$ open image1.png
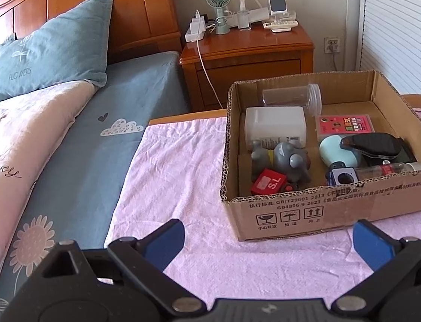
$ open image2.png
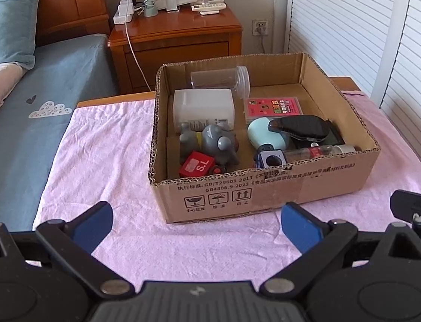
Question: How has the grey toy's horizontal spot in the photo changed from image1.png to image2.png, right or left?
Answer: Left.

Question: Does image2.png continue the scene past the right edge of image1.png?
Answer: Yes.

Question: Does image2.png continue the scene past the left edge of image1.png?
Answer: No.

